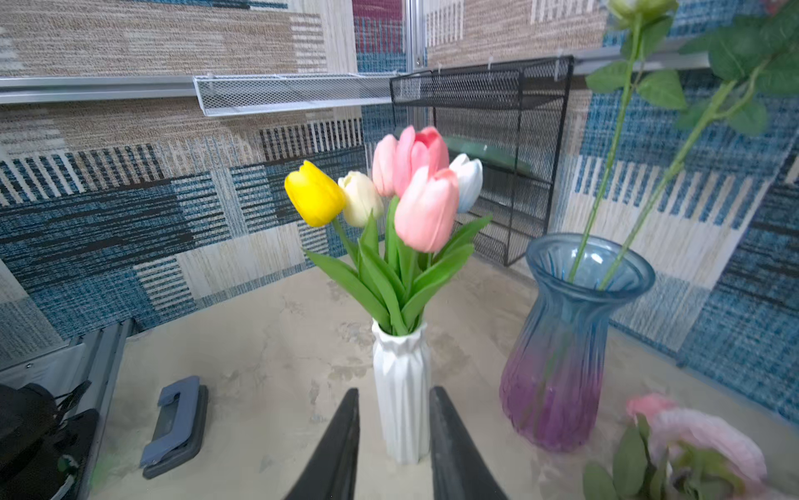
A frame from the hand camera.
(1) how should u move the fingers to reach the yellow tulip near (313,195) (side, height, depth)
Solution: Looks like 5.9 centimetres to the left, 3.0 centimetres up and 13.1 centimetres forward.
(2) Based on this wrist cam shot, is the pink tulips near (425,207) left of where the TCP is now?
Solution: no
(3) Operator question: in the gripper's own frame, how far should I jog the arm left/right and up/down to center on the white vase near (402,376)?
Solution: The sideways and vertical offset from the gripper's axis to the white vase near (402,376) is 0.5 centimetres to the right and 12.9 centimetres down.
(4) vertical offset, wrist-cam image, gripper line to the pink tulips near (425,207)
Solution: Jog 3.9 centimetres up.
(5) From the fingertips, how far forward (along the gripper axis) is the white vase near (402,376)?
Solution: Close to 12.1 centimetres.
